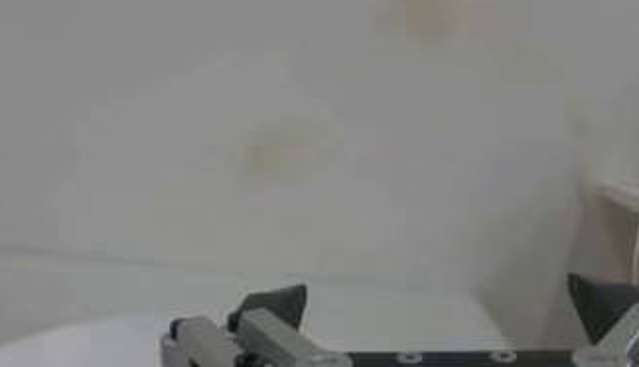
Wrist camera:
1. Estimate, in the real 3D scene, the distance from the surface at (x=503, y=364) to the surface at (x=135, y=121). (in centimeters) Leave out the unit.
63.4
2. Where along the depth axis is the surface at (x=71, y=334), counting from the camera? (in centimeters) Leave out the unit.
51.2
3. Please tell me the depth of the surface at (x=135, y=121) as seen from the camera. (in centimeters) Leave out the unit.
73.8
4. Depth check: which is nearer the camera, the surface at (x=34, y=75) or the surface at (x=503, y=364)?
surface at (x=503, y=364)
5. Give me the depth of the surface at (x=501, y=208). (in centimeters) Leave out the unit.
76.8
